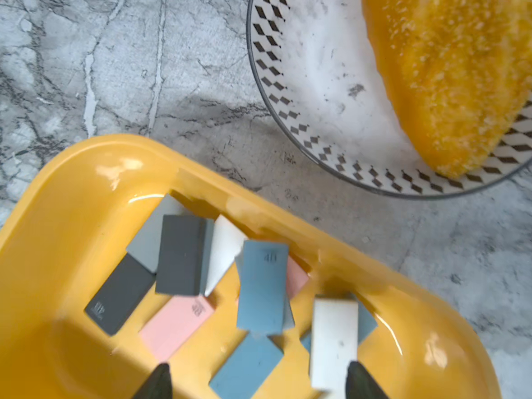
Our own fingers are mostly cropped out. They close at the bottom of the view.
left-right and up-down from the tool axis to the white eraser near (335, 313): 42 millimeters right, then 38 millimeters down
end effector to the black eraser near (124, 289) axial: 93 millimeters
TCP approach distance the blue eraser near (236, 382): 60 millimeters
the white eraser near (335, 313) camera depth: 172 millimeters
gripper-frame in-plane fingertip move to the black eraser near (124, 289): 90 millimeters left, then 43 millimeters down
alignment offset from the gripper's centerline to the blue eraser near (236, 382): 16 millimeters left, then 83 millimeters down
